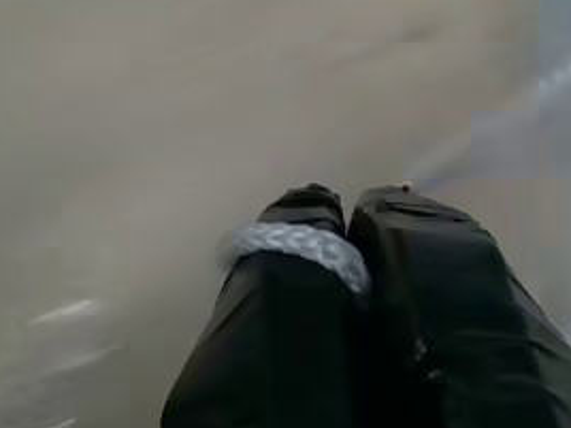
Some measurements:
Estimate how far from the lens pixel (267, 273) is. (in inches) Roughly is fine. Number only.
3

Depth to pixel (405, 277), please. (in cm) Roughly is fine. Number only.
7

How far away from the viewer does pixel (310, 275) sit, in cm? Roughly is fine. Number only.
7

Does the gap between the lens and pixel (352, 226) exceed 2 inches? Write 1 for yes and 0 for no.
1

